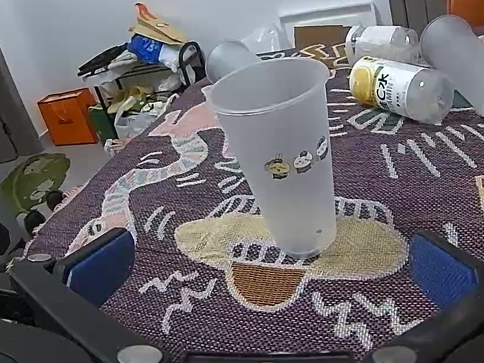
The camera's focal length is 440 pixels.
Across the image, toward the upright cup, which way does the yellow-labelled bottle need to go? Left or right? left
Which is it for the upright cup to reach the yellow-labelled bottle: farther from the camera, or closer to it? farther
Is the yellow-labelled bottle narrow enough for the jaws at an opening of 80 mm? yes
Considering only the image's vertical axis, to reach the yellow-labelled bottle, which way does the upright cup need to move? up
